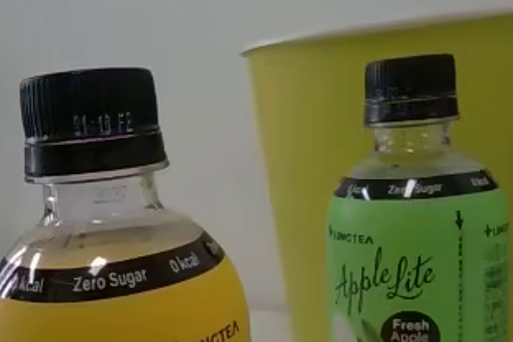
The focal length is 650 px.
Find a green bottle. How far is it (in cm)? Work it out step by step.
Position in the image: (416, 254)
Edge pixels: (332, 338), (505, 338)
Apparent size = 505 - 332 = 173 px
Physical size ≈ 5.8 cm
Distance = focal length * physical size / apparent size = 650 * 5.8 / 173 = 21.8 cm
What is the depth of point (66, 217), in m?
0.136
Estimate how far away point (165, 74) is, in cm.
62.3
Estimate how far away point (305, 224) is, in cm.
37.5
